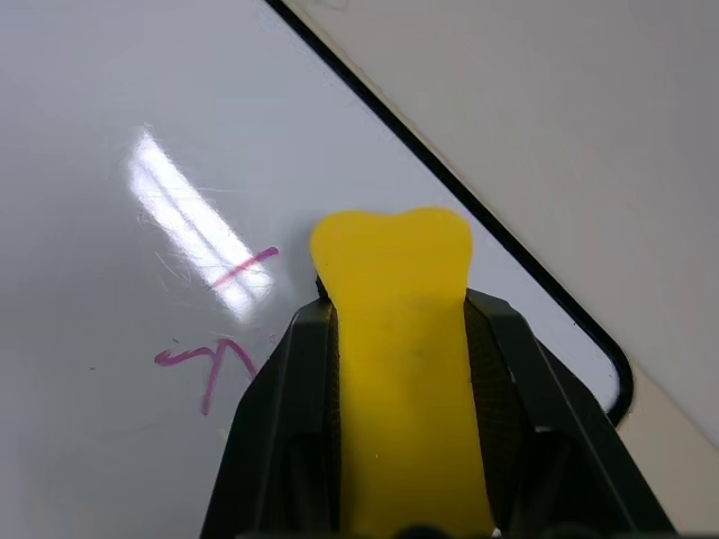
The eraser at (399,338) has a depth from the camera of 4 inches.
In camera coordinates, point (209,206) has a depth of 4 inches.
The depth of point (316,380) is 3 inches.
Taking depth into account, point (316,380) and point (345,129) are 3 inches apart.
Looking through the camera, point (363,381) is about 3 inches away.
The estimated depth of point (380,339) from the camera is 4 inches.
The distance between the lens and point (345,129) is 5 inches.
